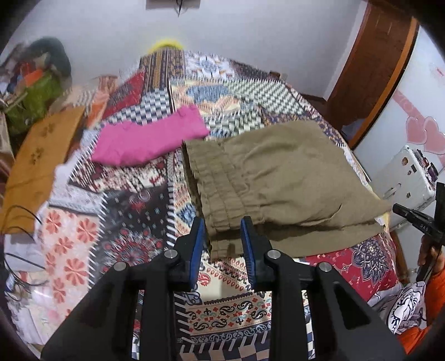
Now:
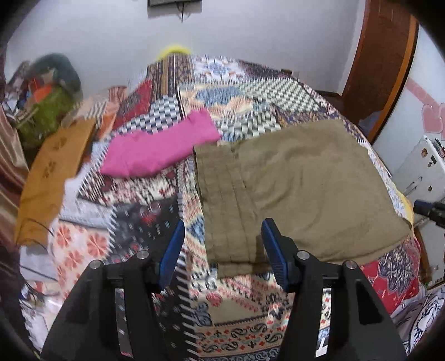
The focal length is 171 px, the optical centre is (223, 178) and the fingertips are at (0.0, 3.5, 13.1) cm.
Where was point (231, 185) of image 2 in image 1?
[220, 176]
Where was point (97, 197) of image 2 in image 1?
[87, 183]
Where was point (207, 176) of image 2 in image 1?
[199, 167]
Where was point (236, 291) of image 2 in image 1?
[223, 271]
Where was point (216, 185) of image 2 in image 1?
[209, 175]
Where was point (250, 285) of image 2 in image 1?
[235, 266]
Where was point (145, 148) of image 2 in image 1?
[135, 139]
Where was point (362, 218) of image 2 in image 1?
[338, 211]
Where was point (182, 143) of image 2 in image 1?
[172, 136]
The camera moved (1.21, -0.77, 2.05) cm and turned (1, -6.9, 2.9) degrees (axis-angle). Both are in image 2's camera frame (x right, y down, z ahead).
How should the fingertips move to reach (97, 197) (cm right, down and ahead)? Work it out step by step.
Match in image 1: (87, 183)
Lens distortion: too large to triangulate
Depth by eye ≈ 24.2 cm
Right of the camera ≈ -22.4 cm
Down from the camera ≈ 3.2 cm
Offset = (right, down, depth) − fingertips = (-22.4, 3.2, 24.2) − (0.0, 3.5, 13.1) = (-22.4, -0.3, 11.1) cm
Is that point where the fingertips would close? no
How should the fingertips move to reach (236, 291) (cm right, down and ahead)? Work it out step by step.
Match in image 1: (223, 271)
Lens distortion: too large to triangulate
Depth by eye ≈ 13.8 cm
Right of the camera ≈ 1.2 cm
Down from the camera ≈ 10.8 cm
Offset = (right, down, depth) − fingertips = (1.2, 10.8, 13.8) − (0.0, 3.5, 13.1) = (1.2, 7.3, 0.7) cm
Is that point where the fingertips would close? no
